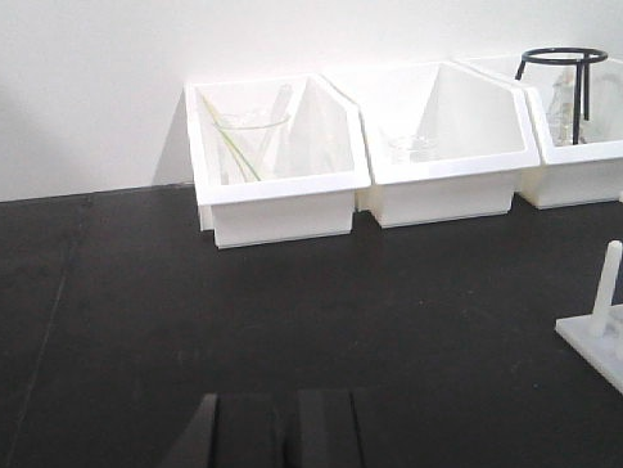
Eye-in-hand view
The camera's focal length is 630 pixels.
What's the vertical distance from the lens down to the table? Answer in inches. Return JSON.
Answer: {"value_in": 9.9}
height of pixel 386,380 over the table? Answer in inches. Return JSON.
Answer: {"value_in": 0.0}
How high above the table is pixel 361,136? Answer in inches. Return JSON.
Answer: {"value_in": 3.6}
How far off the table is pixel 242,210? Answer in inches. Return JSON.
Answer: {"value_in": 1.5}
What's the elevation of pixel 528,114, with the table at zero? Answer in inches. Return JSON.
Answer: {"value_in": 3.7}
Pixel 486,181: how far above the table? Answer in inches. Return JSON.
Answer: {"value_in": 1.5}
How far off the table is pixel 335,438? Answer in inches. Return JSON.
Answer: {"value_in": 7.3}
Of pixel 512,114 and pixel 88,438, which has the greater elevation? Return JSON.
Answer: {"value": "pixel 512,114"}
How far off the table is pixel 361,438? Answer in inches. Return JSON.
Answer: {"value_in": 7.3}
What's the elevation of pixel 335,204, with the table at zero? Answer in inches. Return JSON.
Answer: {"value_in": 1.3}
